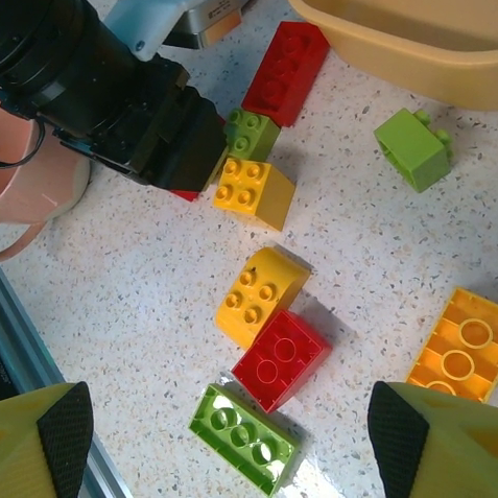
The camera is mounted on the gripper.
### Would pulling the green lego at pixel (421, 152) toward the yellow lego at pixel (267, 286) mean dragging it to the left in the image?
(A) yes (B) no
(A)

### To reach the yellow lego at pixel (267, 286) starting at the green lego at pixel (421, 152), which would be the wrong way to move in the image, right or left?
(A) left (B) right
(B)

